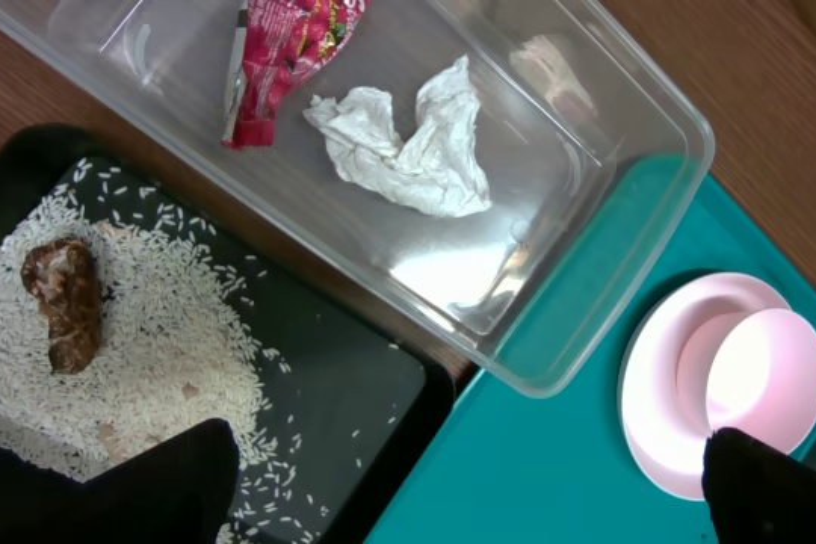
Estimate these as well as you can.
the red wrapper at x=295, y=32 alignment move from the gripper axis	Left: 10.1 centimetres, up: 7.3 centimetres
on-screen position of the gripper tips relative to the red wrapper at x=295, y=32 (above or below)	Below
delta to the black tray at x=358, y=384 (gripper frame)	Left: 7.7 centimetres, down: 13.9 centimetres, forward: 19.1 centimetres
